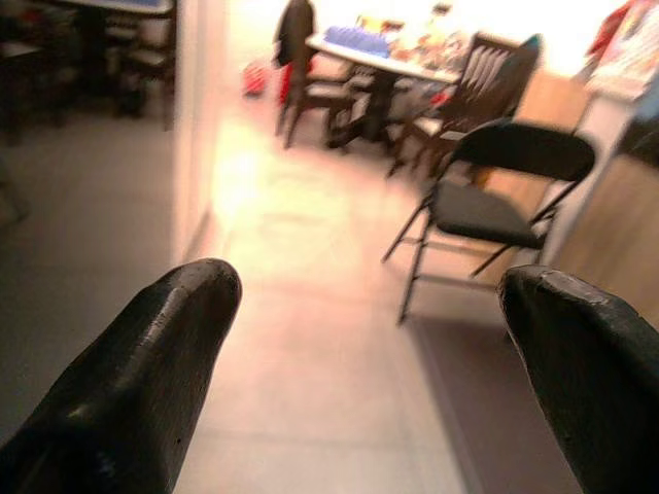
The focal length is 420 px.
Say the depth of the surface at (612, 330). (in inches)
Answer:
2.7
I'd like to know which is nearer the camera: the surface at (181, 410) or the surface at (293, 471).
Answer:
surface at (181, 410)
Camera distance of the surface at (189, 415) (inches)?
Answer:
3.1
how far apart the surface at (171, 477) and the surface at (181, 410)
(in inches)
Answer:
0.4
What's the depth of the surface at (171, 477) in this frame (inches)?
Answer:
2.8
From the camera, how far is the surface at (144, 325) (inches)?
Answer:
2.6
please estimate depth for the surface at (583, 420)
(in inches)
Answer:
2.8
